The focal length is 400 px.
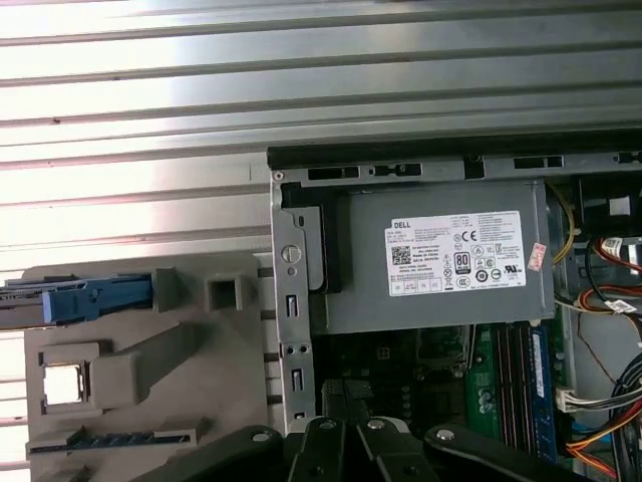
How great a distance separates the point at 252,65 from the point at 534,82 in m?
0.280

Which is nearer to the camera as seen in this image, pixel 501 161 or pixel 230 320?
pixel 501 161

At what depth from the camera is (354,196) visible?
22.1 centimetres

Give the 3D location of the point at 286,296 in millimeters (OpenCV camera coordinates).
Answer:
(-17, 26, 206)

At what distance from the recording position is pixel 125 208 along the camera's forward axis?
37.8 centimetres

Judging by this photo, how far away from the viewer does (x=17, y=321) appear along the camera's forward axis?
218mm

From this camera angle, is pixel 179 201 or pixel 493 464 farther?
pixel 179 201

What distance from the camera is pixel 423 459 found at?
0.302ft

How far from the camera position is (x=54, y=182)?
378 mm

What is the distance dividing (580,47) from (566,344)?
0.294m

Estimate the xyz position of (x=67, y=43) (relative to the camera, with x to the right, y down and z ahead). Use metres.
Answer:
(-0.244, -0.196, 0.383)

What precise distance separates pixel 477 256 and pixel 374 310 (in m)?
0.065

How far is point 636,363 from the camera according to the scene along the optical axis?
0.317 metres

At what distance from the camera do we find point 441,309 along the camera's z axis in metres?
0.220

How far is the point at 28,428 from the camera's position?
359mm

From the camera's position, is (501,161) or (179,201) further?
(179,201)

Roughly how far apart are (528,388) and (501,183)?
224 mm

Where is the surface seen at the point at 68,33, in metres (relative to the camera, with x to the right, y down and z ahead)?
(-0.244, -0.206, 0.383)

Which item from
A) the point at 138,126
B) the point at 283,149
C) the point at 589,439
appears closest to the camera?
the point at 283,149

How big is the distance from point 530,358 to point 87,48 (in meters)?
0.508

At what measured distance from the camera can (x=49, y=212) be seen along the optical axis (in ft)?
1.234

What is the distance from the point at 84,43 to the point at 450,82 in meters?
0.360

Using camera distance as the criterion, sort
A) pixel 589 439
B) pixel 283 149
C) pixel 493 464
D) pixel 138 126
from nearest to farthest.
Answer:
1. pixel 493 464
2. pixel 283 149
3. pixel 589 439
4. pixel 138 126
